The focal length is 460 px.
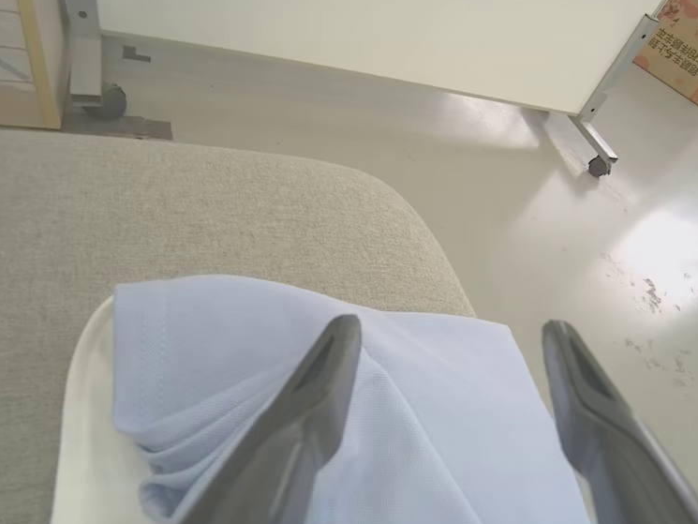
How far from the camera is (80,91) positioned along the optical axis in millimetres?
764

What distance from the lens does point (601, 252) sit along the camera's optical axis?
3.184 feet

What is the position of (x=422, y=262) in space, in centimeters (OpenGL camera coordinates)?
(5.2, -0.1, -32.5)

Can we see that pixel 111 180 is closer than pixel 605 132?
Yes

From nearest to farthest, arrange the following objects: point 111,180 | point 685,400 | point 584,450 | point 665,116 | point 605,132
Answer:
point 584,450, point 111,180, point 685,400, point 605,132, point 665,116

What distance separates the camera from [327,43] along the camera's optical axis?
936 mm

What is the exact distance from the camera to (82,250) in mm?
251

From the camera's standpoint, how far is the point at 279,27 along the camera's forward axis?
0.898m

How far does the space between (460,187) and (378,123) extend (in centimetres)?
24.2

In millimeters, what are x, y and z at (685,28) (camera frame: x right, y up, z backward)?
(1325, 938, -1661)

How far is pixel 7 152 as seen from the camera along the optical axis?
288 millimetres

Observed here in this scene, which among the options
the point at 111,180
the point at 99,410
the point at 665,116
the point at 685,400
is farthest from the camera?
the point at 665,116

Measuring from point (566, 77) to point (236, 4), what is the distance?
0.770 meters

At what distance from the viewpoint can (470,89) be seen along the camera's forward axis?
1.080 m

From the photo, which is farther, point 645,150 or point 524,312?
point 645,150

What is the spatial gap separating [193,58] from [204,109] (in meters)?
0.174

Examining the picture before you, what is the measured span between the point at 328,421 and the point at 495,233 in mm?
897

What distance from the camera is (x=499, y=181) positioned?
1054 millimetres

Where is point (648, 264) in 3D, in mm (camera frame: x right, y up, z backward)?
(701, -4, -986)

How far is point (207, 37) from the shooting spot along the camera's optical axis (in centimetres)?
89.0

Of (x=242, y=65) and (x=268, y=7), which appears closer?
(x=268, y=7)

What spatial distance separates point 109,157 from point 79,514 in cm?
20.6

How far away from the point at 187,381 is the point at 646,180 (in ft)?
4.763
